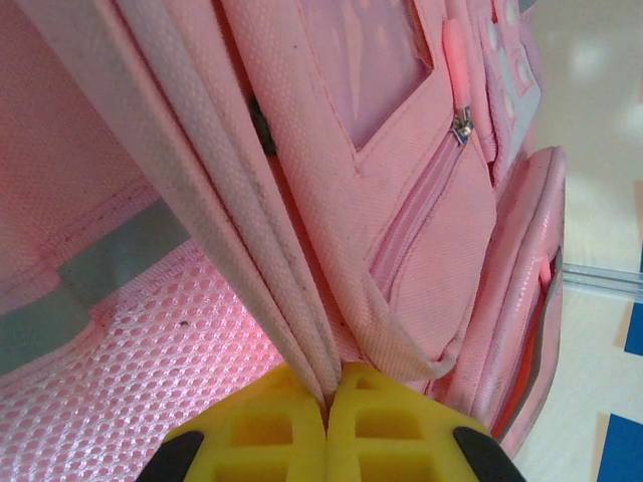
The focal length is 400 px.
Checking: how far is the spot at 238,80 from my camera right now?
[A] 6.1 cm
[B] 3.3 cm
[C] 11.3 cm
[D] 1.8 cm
[A]

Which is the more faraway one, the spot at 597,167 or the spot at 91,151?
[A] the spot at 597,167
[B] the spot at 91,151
[A]

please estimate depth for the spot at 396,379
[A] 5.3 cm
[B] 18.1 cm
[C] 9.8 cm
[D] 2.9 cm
[C]

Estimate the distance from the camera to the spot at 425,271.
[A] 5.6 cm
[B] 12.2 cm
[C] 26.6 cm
[B]

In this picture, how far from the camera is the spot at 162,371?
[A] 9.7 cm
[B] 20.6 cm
[A]

